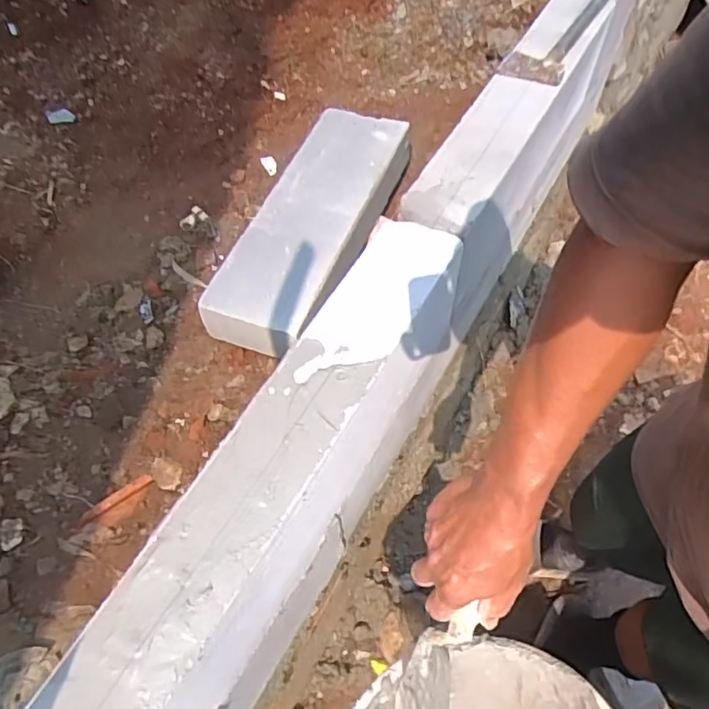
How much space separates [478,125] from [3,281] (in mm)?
985

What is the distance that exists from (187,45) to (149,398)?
2.837 ft

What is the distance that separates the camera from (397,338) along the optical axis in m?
0.652

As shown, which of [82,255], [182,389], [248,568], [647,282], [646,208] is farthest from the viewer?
[82,255]

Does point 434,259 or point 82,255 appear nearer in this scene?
point 434,259

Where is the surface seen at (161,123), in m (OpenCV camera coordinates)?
(-0.435, -0.519, 1.314)

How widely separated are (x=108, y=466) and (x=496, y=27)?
4.471 ft

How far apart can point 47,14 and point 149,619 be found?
1415mm

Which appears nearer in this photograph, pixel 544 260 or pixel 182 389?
pixel 182 389

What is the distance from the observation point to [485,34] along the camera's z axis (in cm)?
146.3

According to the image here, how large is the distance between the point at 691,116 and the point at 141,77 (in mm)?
1334

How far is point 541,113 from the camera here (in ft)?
2.711

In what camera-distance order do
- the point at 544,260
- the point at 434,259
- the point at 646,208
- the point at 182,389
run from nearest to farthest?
the point at 646,208
the point at 434,259
the point at 182,389
the point at 544,260

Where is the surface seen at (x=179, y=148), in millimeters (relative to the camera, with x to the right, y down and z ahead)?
(-396, -466, 1320)

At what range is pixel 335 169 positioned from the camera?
3.871 ft

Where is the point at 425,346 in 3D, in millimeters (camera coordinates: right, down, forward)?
(95, -10, 781)

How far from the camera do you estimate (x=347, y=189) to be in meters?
1.153

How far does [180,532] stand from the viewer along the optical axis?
1.792 ft

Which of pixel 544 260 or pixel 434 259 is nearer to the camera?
pixel 434 259

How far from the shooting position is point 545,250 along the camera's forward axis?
1.391 meters

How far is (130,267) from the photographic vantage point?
1202mm

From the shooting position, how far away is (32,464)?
1023mm

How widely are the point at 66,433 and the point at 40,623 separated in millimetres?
315
